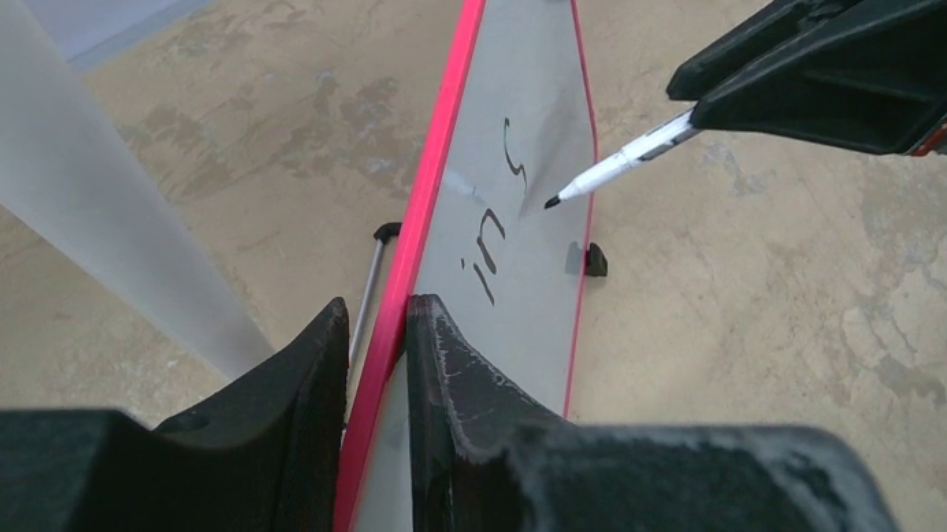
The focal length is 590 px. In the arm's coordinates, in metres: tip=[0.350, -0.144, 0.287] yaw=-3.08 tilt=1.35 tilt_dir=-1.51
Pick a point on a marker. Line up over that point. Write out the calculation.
Marker: pixel (653, 142)
Spot straight below the gripper: (386, 305)
Gap right in the image: about 0.093 m
Gap up in the image: about 0.071 m
Image right, in the arm's axes = (cos(yaw), sin(yaw)) = (cos(-3.08), sin(-3.08)) = (-0.998, -0.062)
Image up, in the arm's axes = (-sin(yaw), cos(yaw)) = (0.062, -0.998)
Move = gap right * image right + gap up * image up = 0.093 * (-0.998, -0.062) + 0.071 * (0.062, -0.998) = (-0.088, -0.077) m
New position = tip + move = (0.350, -0.144) + (-0.088, -0.077) = (0.262, -0.221) m
Length of the move = sqrt((-0.088)^2 + (-0.077)^2) = 0.117 m
Already lined up (within 0.02 m)? 0.117 >= 0.02, so no
